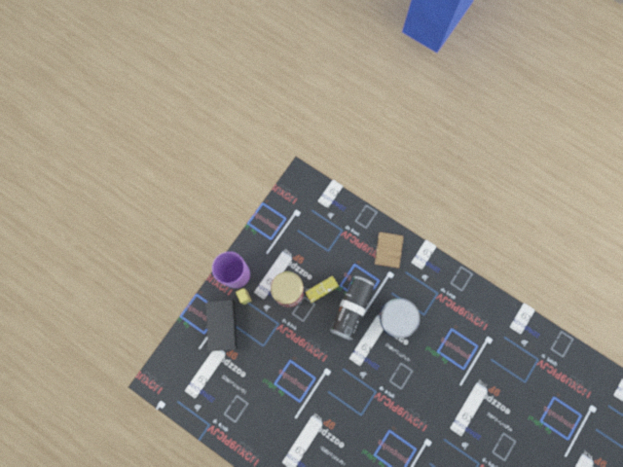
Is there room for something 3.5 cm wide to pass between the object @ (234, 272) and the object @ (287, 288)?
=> Yes
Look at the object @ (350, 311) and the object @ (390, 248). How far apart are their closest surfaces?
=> About 4.8 cm
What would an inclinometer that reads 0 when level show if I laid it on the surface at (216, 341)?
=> About 0 degrees
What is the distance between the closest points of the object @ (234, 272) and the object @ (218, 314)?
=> About 2.8 cm
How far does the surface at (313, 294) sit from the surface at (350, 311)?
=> About 9.3 cm
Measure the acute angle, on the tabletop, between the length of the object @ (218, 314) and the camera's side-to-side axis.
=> About 85 degrees
